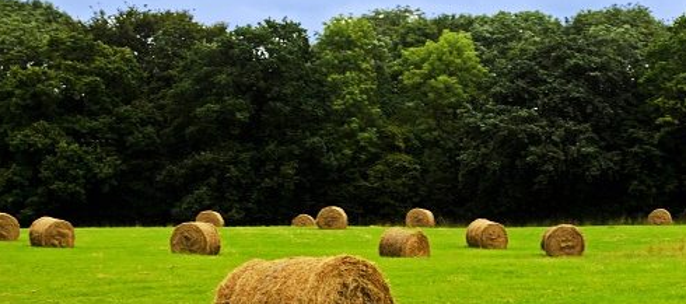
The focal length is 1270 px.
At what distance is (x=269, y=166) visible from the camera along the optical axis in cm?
8048

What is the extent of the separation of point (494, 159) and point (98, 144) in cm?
2483

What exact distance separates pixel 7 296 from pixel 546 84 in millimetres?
54464

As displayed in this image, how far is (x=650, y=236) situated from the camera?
53308 millimetres

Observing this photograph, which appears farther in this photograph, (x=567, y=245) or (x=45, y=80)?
(x=45, y=80)

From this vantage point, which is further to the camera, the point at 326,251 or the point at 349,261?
the point at 326,251

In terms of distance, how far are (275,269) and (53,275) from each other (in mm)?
17476

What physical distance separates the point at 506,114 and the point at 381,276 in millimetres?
61222

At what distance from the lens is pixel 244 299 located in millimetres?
17150

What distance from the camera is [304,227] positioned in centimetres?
6367

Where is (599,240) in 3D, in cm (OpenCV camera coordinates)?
(1031, 354, 5047)

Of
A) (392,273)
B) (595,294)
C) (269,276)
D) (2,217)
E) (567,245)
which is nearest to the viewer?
(269,276)

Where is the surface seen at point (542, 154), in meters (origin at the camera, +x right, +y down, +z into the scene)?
(12.12, 0.17, 76.64)

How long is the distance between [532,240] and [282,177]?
1203 inches

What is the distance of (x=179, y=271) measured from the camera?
35002mm

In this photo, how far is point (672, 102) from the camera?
78193 millimetres

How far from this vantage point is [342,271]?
57.3 ft

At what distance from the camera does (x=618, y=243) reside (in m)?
48.9

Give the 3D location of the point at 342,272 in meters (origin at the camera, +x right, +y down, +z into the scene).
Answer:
(-0.01, 1.65, 17.47)

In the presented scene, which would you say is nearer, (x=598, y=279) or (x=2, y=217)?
(x=598, y=279)

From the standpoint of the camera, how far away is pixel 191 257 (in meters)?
40.4

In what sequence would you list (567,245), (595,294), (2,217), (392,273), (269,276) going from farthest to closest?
(2,217)
(567,245)
(392,273)
(595,294)
(269,276)

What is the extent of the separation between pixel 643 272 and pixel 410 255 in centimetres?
881
